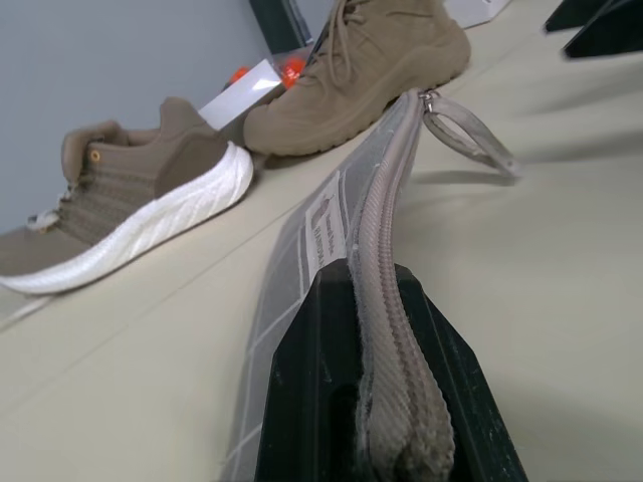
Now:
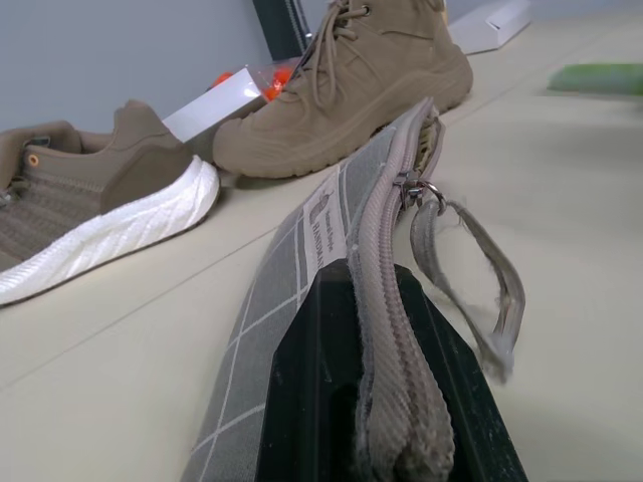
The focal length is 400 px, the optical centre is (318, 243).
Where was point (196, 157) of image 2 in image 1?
[230, 142]
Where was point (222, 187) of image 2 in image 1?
[255, 169]
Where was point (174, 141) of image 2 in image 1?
[211, 129]
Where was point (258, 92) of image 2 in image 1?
[279, 80]
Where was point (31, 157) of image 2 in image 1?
[93, 153]
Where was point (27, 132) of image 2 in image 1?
[88, 131]
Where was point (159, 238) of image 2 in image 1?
[206, 216]
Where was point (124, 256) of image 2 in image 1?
[177, 235]
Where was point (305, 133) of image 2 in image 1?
[327, 111]
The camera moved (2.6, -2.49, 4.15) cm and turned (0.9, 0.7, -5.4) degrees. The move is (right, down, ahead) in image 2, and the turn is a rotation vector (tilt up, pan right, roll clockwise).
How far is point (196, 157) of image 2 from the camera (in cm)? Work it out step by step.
Same point in image 1: (230, 142)
Lens distortion: small
With the camera's turn undone = (230, 142) rotated by (-0.9, -0.7, 5.4) degrees = (235, 140)
Disparity in x = 235 − 196 = 39 px
Pixels from centre = 235 − 318 = -83 px
Depth = (focal length × move right − pixels from centre × move ahead) / disparity = (400 × 2.6 − (-83) × 4.15) / 39 = (1040 − (-344.45)) / 39 = 1384.45 / 39 = 35.5 cm
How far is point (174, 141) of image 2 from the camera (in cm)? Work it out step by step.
Same point in image 1: (211, 129)
Lens distortion: small
With the camera's turn undone = (211, 129) rotated by (-0.9, -0.7, 5.4) degrees = (217, 126)
Disparity in x = 217 − 174 = 43 px
Pixels from centre = 217 − 318 = -101 px
Depth = (focal length × move right − pixels from centre × move ahead) / disparity = (400 × 2.6 − (-101) × 4.15) / 43 = (1040 − (-419.15)) / 43 = 1459.15 / 43 = 33.9 cm
